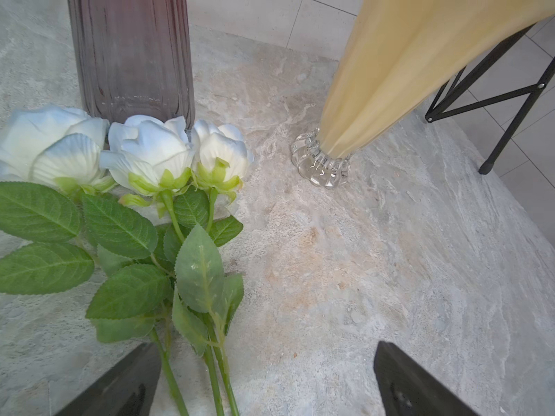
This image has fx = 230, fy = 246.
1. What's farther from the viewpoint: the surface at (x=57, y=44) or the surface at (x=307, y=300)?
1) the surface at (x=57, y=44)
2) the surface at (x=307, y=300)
1) the surface at (x=57, y=44)
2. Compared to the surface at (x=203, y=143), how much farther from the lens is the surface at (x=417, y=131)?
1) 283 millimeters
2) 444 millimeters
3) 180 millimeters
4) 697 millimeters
1) 283 millimeters
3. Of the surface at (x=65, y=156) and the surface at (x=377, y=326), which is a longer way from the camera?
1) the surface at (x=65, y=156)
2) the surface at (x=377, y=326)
2) the surface at (x=377, y=326)
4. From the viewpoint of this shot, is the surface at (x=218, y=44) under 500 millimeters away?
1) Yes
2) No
1) Yes
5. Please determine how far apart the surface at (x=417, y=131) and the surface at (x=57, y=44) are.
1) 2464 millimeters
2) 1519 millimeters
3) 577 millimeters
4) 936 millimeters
3) 577 millimeters
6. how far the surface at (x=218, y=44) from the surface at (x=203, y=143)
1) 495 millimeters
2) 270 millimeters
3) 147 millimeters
2) 270 millimeters
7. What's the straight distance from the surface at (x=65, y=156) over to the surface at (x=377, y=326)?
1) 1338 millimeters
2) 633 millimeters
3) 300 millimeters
3) 300 millimeters
